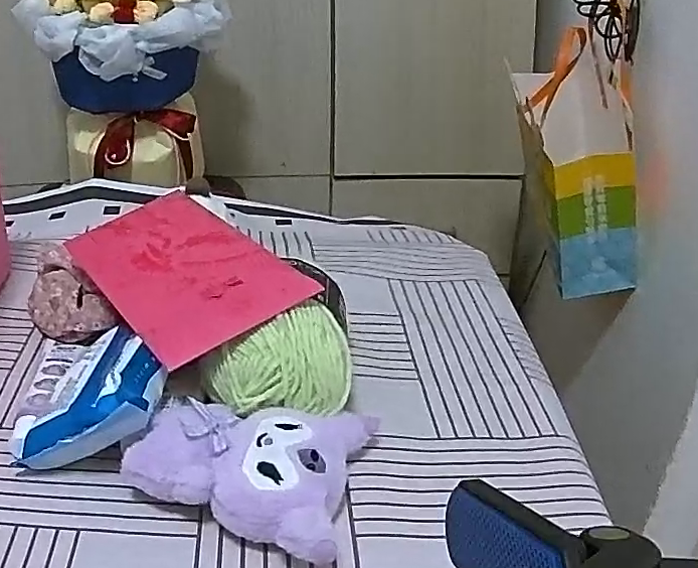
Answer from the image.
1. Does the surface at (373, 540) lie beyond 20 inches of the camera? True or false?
false
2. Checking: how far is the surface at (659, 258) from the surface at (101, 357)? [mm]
678 millimeters
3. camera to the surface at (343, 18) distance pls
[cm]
114.7 centimeters
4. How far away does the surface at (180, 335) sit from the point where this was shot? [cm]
36.2 centimeters
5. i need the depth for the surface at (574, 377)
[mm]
1099 millimeters
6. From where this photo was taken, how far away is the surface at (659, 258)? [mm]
836 millimeters
